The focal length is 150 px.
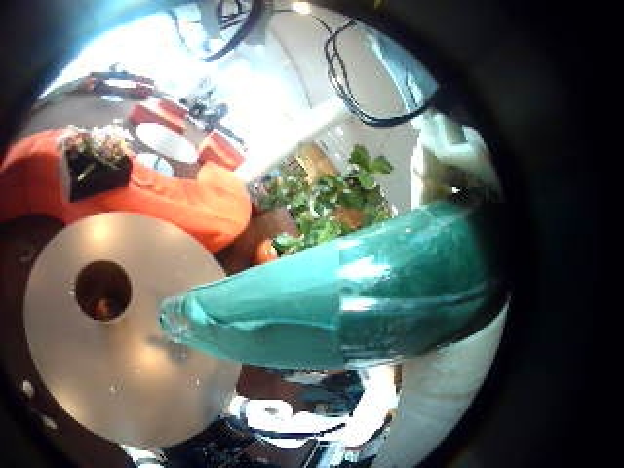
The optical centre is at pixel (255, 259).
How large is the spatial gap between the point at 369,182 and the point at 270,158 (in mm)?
2130

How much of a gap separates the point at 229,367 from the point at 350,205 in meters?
1.888

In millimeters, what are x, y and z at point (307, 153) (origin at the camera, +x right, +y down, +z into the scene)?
(2037, -4048, 4550)

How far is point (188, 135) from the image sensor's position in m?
2.865

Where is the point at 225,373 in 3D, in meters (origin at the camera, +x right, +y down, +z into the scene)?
(-0.117, 0.476, 0.506)

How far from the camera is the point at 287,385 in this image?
1704 mm

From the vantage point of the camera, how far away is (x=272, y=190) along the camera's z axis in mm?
3675

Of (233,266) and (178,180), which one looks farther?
(233,266)

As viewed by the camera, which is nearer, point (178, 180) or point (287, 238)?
point (287, 238)

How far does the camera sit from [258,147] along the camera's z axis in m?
3.653

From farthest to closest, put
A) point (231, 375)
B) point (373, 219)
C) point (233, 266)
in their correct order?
point (233, 266), point (373, 219), point (231, 375)

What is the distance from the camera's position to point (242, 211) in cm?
211.7

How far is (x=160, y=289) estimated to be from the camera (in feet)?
1.585

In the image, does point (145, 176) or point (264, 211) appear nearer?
point (145, 176)

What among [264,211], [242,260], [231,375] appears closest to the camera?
[231,375]

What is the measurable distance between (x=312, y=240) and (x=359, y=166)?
0.964 meters

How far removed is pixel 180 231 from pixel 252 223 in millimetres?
2562

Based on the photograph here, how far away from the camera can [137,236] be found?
19.02 inches

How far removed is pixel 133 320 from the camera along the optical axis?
1.184 ft

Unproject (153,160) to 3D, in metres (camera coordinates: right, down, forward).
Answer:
(-1.483, -1.469, 1.616)

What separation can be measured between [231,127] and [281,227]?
3.571 m

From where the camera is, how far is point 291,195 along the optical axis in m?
2.075

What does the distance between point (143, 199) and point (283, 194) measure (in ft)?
6.071
